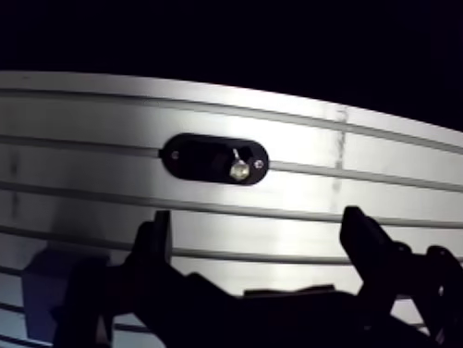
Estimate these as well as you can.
What's the black oval holder plate's width? Tell me briefly.

Approximately 4.3 centimeters.

Tell me how long the black oval holder plate is, end to end. Tell me briefly.

Around 10.7 centimeters long.

